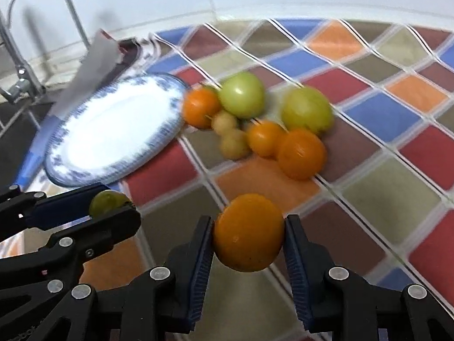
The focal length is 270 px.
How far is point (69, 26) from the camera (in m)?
0.48
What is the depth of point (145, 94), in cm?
36.5
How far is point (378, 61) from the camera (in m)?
0.35
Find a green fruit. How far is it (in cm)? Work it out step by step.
Location: (306, 108)
Edge pixels: (282, 105), (333, 114)
Size in pixels = √((333 - 282)² + (114 - 105)²) = 52 px
Actual size ≈ 4.7 cm
Distance = focal length · actual size / size in pixels = 270 · 4.7 / 52 = 24.4 cm
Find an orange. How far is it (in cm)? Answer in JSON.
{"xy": [248, 232], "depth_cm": 10.7}
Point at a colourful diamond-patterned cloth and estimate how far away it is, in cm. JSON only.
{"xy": [446, 183], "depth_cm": 19.5}
